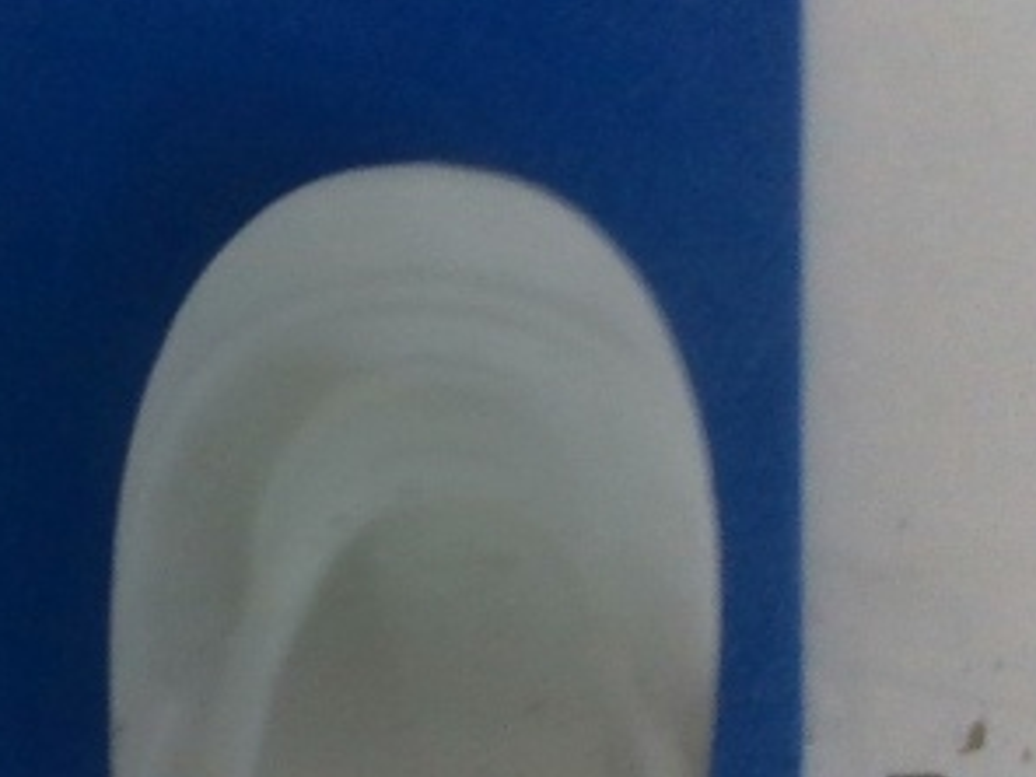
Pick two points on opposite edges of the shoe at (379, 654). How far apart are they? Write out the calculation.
Actual span ~ 5.0 cm
Edges: (110, 654), (715, 654)
Span in pixels = 715 - 110 = 605 px
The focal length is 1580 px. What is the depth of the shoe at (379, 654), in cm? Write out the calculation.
Depth = focal length * actual span / span in pixels = 1580 * 5.0 / 605 = 13.1 cm
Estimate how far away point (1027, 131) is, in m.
0.121
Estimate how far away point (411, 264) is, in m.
0.121
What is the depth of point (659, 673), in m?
0.130
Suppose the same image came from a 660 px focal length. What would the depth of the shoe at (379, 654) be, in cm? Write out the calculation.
Depth = focal length * actual span / span in pixels = 660 * 5.0 / 605 = 5.5 cm
